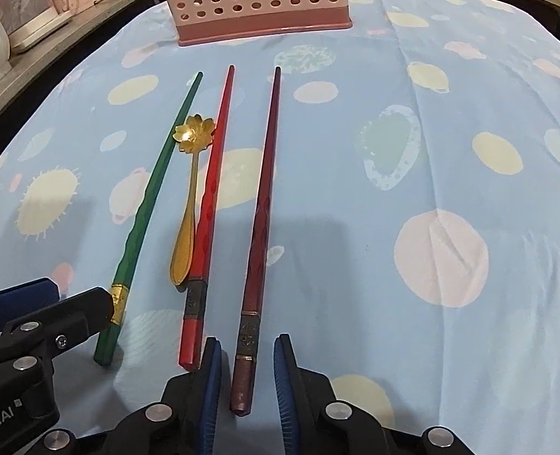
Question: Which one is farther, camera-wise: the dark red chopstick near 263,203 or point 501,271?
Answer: The dark red chopstick near 263,203 is further.

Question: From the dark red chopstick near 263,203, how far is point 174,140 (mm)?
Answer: Roughly 88mm in a straight line.

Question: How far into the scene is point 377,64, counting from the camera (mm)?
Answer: About 236mm.

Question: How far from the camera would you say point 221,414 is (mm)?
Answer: Looks like 110mm.

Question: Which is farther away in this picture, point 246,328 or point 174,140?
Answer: Probably point 174,140.

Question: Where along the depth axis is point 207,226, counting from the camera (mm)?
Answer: Estimated at 161mm.

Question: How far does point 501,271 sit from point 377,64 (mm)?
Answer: I get 183mm.

